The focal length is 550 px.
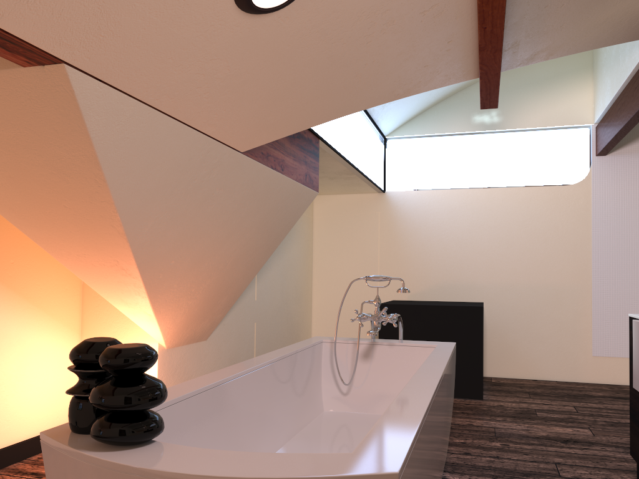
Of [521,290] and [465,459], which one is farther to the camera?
[521,290]

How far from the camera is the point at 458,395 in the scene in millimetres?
4609

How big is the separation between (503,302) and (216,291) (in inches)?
131

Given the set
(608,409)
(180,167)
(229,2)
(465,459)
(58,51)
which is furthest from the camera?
(608,409)

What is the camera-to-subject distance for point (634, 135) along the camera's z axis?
5.30 m

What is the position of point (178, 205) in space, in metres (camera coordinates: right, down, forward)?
(-0.59, -0.24, 2.34)

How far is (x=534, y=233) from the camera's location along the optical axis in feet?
18.1

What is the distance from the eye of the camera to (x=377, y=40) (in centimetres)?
212

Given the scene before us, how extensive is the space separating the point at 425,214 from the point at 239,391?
4179mm

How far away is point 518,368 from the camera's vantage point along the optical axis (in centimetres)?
552

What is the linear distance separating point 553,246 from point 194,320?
3.73 m

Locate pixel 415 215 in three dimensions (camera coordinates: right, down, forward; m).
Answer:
(1.01, -0.49, 5.85)

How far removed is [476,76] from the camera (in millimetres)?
2922

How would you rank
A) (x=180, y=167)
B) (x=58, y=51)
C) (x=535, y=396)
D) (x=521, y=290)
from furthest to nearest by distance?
(x=521, y=290), (x=535, y=396), (x=180, y=167), (x=58, y=51)

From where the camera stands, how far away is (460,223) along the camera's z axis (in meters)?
5.71

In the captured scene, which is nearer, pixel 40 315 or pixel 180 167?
pixel 180 167

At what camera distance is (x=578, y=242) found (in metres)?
5.38

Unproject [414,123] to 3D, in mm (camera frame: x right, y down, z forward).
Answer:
(1019, -1476, 5918)

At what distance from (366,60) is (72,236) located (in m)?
1.39

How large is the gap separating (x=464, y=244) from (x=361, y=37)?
3.93 meters

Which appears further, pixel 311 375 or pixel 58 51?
pixel 311 375

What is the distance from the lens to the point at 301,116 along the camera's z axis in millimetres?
2438

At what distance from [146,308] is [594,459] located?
2.59m
